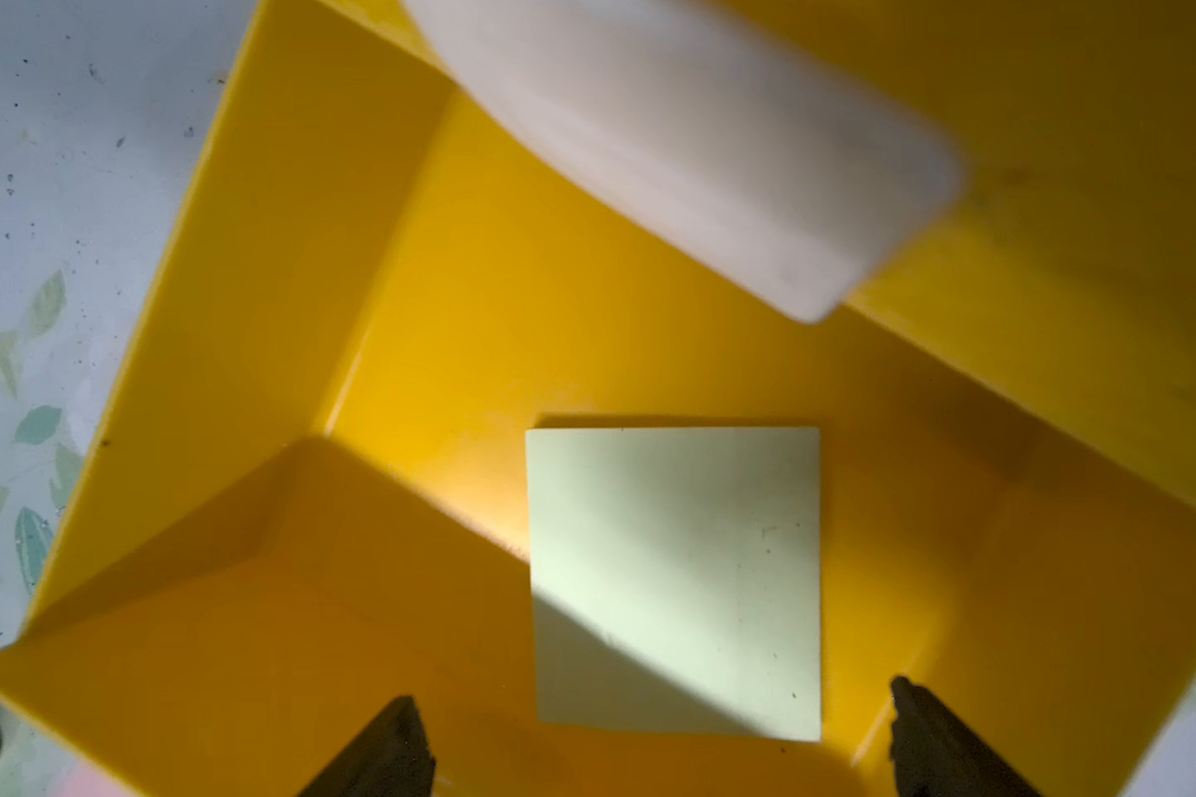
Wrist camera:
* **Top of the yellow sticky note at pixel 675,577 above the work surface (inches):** 3
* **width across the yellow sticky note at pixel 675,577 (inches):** 3
